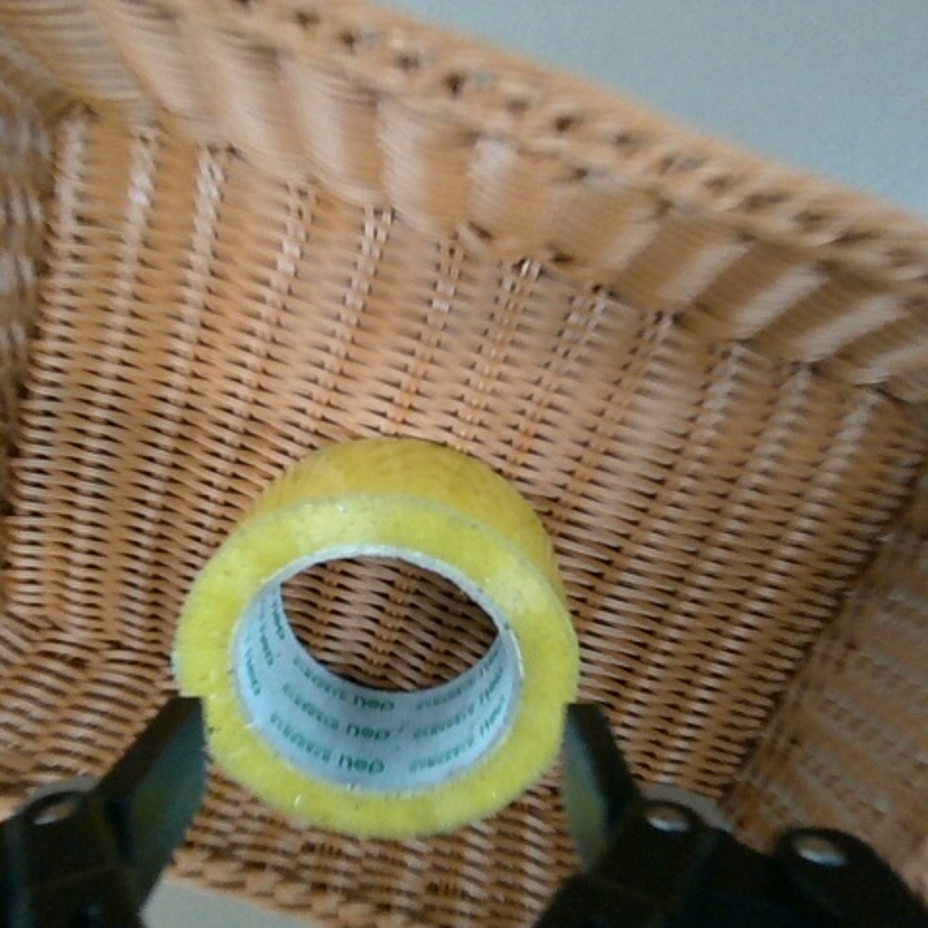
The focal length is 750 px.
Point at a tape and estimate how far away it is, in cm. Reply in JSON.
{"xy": [354, 758], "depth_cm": 22.1}
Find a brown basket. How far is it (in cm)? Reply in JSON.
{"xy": [144, 250], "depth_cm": 22.3}
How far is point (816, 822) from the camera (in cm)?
24.0
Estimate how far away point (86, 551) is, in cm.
25.8
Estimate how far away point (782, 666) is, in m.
0.256
